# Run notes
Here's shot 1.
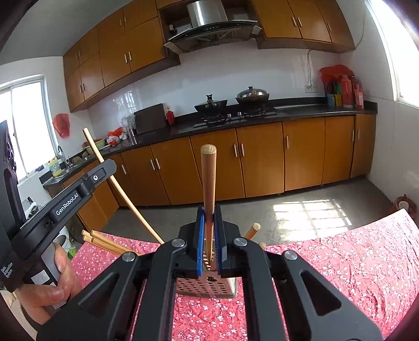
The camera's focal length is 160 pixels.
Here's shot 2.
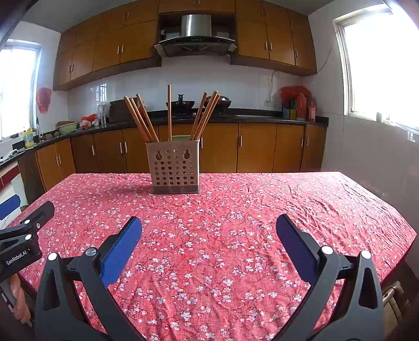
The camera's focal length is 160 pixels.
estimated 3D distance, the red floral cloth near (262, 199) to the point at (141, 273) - 0.32 meters
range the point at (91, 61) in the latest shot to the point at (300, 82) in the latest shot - 2.85 meters
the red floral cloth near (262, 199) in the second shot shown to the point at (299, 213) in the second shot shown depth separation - 0.07 meters
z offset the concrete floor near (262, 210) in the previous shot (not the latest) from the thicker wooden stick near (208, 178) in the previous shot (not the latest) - 1.26 meters
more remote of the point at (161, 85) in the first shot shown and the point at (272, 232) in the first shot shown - the point at (161, 85) in the first shot shown
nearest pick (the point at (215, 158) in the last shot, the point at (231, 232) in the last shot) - the point at (231, 232) in the last shot
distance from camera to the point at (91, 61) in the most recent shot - 1.22 meters
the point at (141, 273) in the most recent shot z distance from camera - 0.19 meters
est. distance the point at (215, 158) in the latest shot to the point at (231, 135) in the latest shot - 0.28 meters
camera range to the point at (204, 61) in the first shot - 1.48 meters
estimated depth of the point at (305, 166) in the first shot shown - 1.26 meters
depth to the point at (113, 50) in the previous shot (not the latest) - 1.15 meters
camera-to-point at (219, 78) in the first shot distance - 1.53 meters
